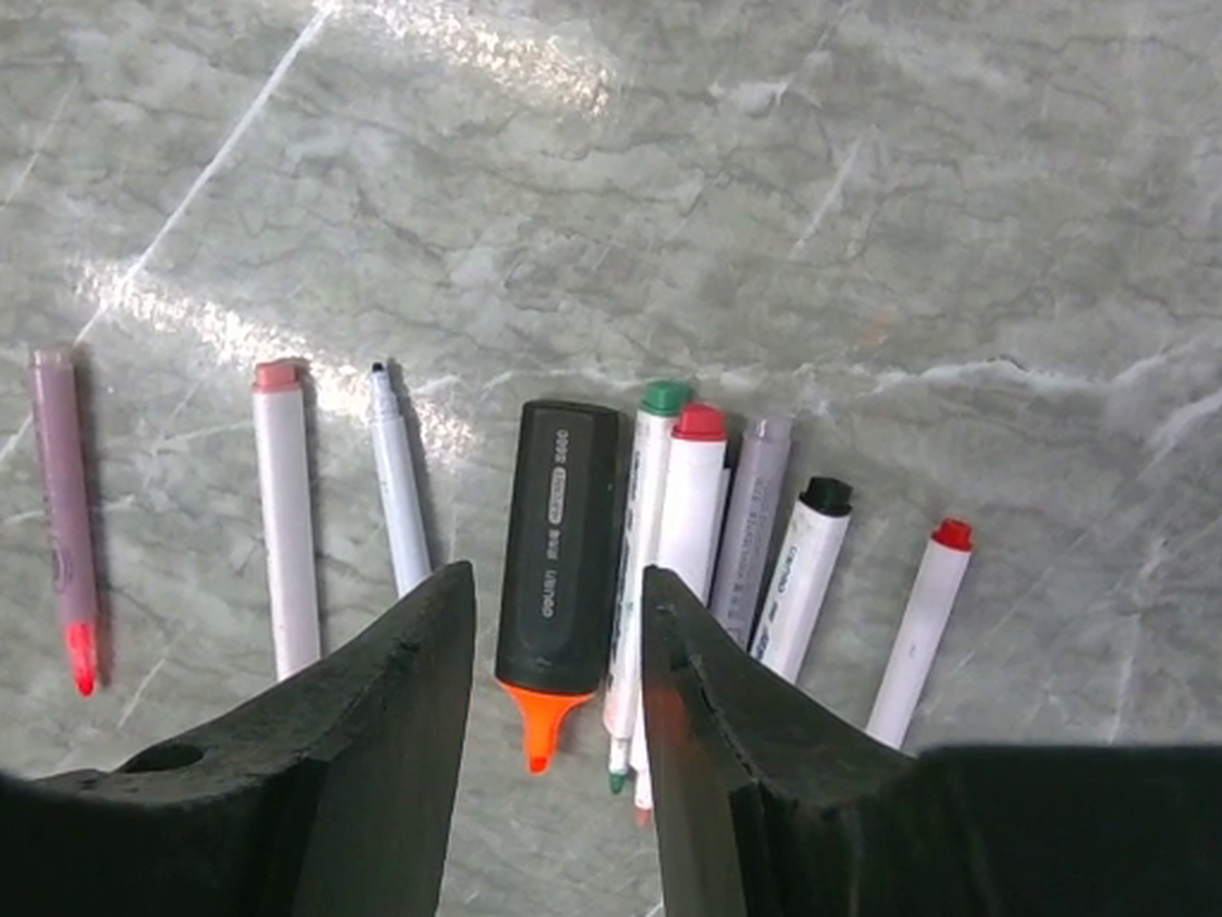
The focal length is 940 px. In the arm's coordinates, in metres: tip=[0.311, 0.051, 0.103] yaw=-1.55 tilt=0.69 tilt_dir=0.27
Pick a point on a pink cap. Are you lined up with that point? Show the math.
Pink cap: at (698, 423)
Spot straight below the gripper: (635, 478)
Offset right in the picture ≈ 0.015 m
Offset up in the picture ≈ 0.015 m
Picture right, in the arm's axes = (cos(yaw), sin(yaw)) = (cos(-1.55), sin(-1.55)) = (0.021, -1.000)
Picture up, in the arm's axes = (-sin(yaw), cos(yaw)) = (1.000, 0.021)
Move = offset right · picture right + offset up · picture up = 0.015 · (0.021, -1.000) + 0.015 · (1.000, 0.021) = (0.015, -0.015) m
Goal = tip + move = (0.311, 0.051) + (0.015, -0.015) = (0.326, 0.036) m
Distance to move = √(0.015² + (-0.015)²) = 0.021 m
Lined up (within 0.02 m)? 0.021 ≥ 0.02, so no
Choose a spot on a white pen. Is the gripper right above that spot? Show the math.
White pen: at (390, 435)
Spot straight below the gripper: (635, 478)
Offset right in the picture ≈ -0.065 m
Offset up in the picture ≈ 0.008 m
Picture right, in the arm's axes = (cos(yaw), sin(yaw)) = (cos(-1.55), sin(-1.55)) = (0.021, -1.000)
Picture up, in the arm's axes = (-sin(yaw), cos(yaw)) = (1.000, 0.021)
Move = offset right · picture right + offset up · picture up = -0.065 · (0.021, -1.000) + 0.008 · (1.000, 0.021) = (0.007, 0.065) m
Goal = tip + move = (0.311, 0.051) + (0.007, 0.065) = (0.318, 0.116) m
Distance to move = √(0.007² + 0.065²) = 0.065 m
Lined up (within 0.02 m)? 0.065 ≥ 0.02, so no
